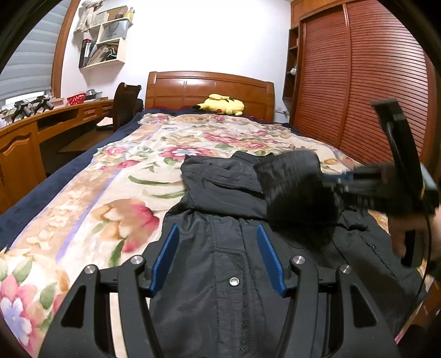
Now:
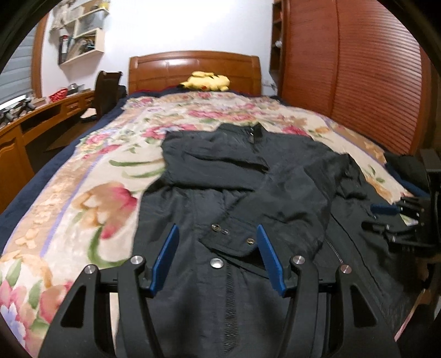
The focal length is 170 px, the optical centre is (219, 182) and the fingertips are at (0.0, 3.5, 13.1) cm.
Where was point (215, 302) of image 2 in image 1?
[232, 314]
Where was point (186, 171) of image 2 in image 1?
[206, 197]
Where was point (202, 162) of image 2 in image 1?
[220, 189]
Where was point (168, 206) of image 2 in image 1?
[190, 229]
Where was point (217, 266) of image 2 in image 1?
[235, 283]
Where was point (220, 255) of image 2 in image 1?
[237, 274]
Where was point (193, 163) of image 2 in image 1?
[212, 190]
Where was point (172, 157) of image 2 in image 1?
[192, 182]
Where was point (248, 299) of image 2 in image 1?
[261, 312]
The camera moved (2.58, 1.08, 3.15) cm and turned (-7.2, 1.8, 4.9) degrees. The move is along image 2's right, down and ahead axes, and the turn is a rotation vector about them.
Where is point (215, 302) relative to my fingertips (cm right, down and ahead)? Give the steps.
Same point in image 1: (232, 314)
Lens distortion: too large to triangulate
Depth ≈ 13.7 cm
Right of the camera ≈ -0.3 cm
Down from the camera ≈ 11.9 cm
From the fingertips = (right, down, depth) - fingertips = (-0.3, 11.9, 13.7) - (0.0, 3.5, 13.1) = (-0.3, 8.4, 0.6) cm
If I closed now, would that point be between the fingertips? no
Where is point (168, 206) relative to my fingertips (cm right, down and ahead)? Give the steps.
Same point in image 1: (190, 229)
Lens distortion: too large to triangulate
Depth ≈ 24.8 cm
Right of the camera ≈ -7.7 cm
Down from the camera ≈ 3.5 cm
From the fingertips = (right, down, depth) - fingertips = (-7.7, 3.5, 24.8) - (0.0, 3.5, 13.1) = (-7.7, 0.0, 11.7) cm
If I closed now, would that point be between the fingertips? no
